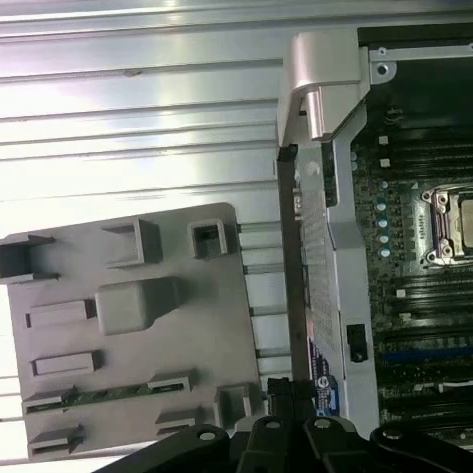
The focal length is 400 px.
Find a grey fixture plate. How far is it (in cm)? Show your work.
Pixel: (203, 340)
Opposite edges: (16, 349), (248, 312)
Size in the image = √((248 - 16)² + (349 - 312)²) = 235 px
True size ≈ 21.4 cm
Distance from the camera = focal length × true size / size in the image = 400 × 21.4 / 235 = 36.4 cm
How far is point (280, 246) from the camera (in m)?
0.375
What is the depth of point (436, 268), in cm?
35.8
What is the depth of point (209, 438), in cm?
10.6
